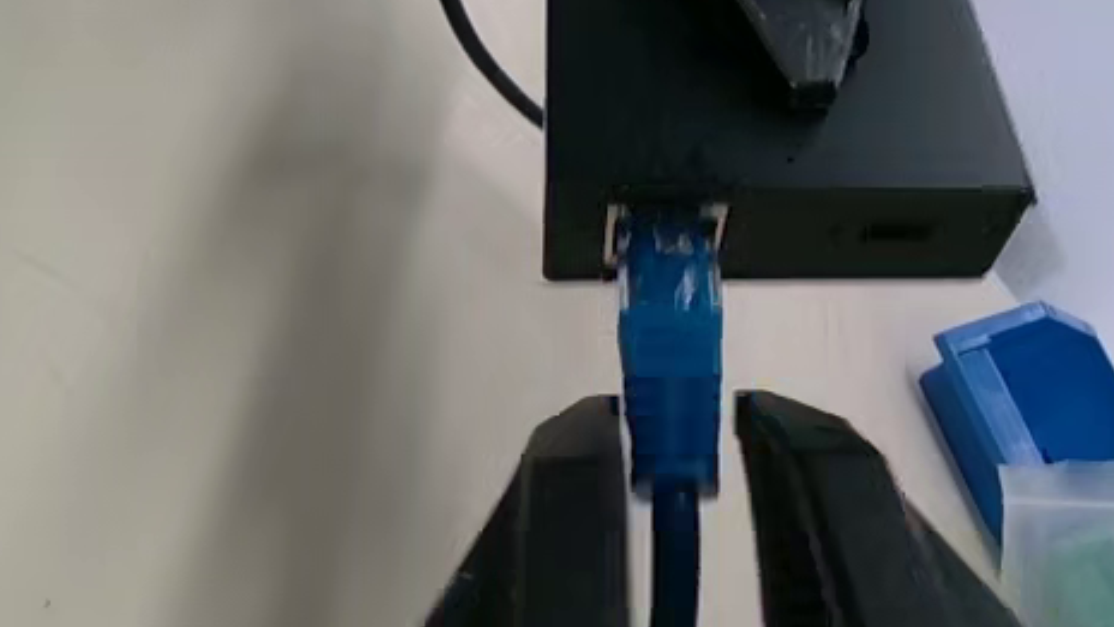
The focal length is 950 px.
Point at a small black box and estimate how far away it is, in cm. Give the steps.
Location: (894, 183)
Edge pixels: (548, 111), (1004, 111)
Apparent span = 1004 - 548 = 456 px
Actual span: about 5.5 cm
Depth = focal length * actual span / apparent span = 950 * 5.5 / 456 = 11.5 cm
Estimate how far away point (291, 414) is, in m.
0.20
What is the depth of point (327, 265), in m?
0.23
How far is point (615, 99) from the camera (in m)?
0.11
